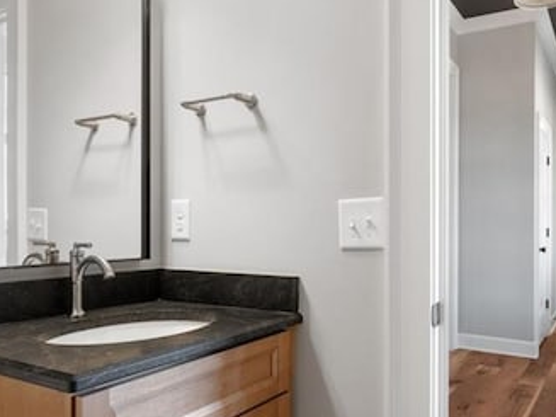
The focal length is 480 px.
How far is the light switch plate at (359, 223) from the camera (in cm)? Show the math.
Edge pixels: (361, 197), (361, 250)
Actual size ≈ 13.2 cm
Size in pixels = 250 − 197 = 53 px
Depth = focal length × actual size ÷ size in pixels = 480 × 13.2 ÷ 53 = 119.5 cm
